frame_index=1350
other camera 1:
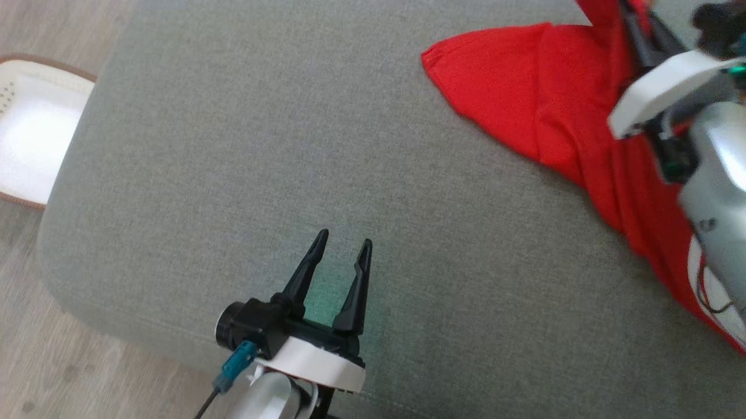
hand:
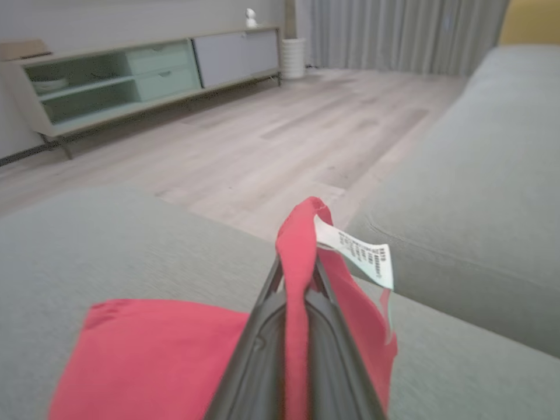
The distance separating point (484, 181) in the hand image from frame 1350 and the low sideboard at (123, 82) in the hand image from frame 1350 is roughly 2.029 meters.
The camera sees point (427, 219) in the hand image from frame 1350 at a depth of 0.349 meters.
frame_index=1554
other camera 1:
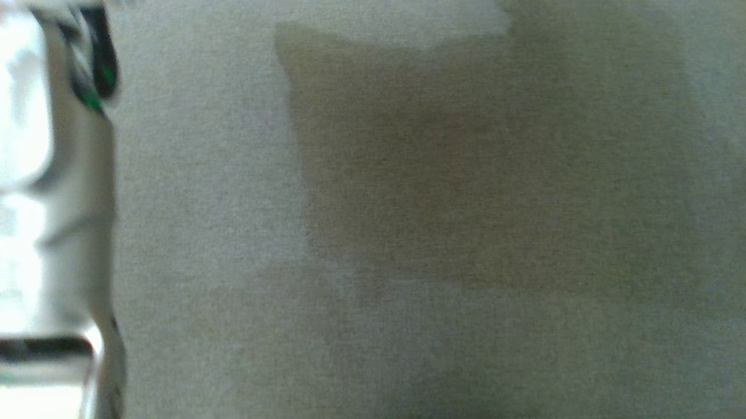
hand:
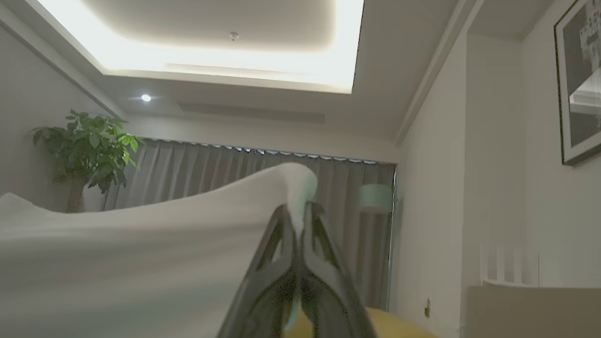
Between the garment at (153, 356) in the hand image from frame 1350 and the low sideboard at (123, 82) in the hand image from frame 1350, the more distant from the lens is the low sideboard.
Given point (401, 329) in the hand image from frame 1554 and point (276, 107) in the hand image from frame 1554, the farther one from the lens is point (276, 107) in the hand image from frame 1554.
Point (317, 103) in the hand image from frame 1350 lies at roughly 2.202 meters from the camera.
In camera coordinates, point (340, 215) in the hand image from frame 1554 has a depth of 3.482 meters.
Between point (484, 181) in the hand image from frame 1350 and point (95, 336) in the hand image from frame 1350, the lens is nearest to point (95, 336) in the hand image from frame 1350.
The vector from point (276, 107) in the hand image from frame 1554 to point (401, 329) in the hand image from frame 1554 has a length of 2.400 meters.
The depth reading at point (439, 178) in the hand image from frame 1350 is 0.413 meters.
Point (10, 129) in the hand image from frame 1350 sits 1.635 meters from the camera.
